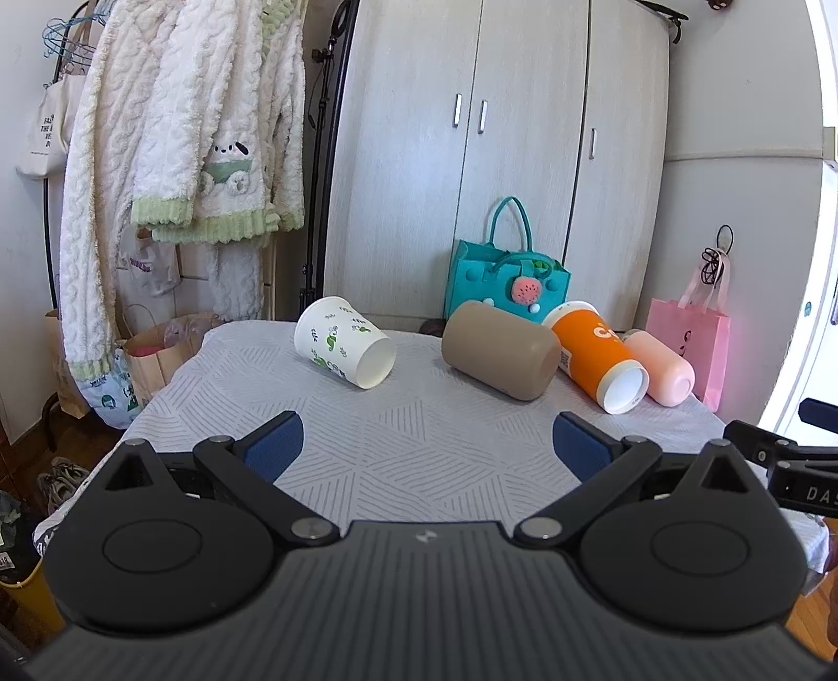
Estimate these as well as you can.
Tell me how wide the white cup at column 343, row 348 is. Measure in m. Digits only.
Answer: 0.060
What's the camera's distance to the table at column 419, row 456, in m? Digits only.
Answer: 0.274
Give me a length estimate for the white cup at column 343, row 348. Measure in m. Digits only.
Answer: 0.100
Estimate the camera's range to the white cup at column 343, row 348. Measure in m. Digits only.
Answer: 0.338
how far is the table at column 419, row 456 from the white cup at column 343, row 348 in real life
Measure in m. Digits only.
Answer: 0.119
